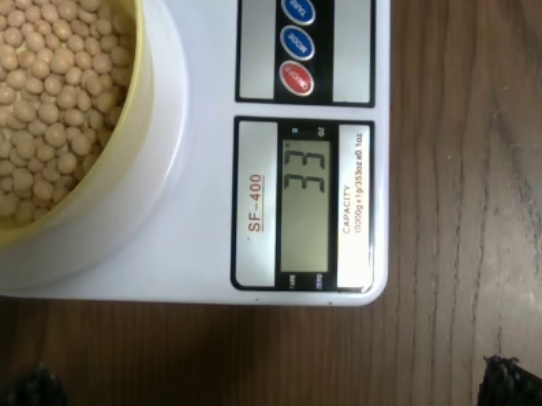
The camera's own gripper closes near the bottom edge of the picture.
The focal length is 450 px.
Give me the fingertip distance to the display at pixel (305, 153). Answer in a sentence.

The distance separating the display from the fingertips is 11 cm.

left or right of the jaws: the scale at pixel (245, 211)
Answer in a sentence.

To line up with the scale, the gripper must shift left.

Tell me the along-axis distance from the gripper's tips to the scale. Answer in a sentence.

Projected onto the approach axis, the distance from the fingertips to the scale comes to 9 cm.

